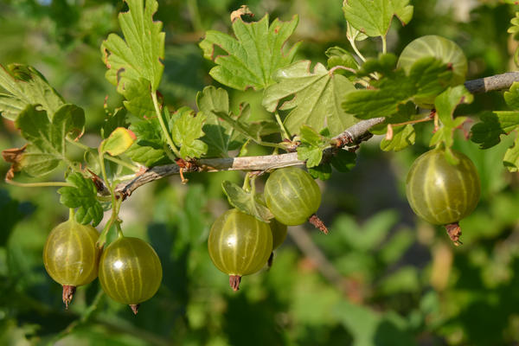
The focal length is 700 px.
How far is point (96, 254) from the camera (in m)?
0.183
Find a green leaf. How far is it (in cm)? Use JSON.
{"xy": [399, 89], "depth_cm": 15.7}
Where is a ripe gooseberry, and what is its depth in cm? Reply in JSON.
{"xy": [443, 189], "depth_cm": 16.0}
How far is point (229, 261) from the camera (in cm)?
17.8
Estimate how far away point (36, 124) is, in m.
0.167
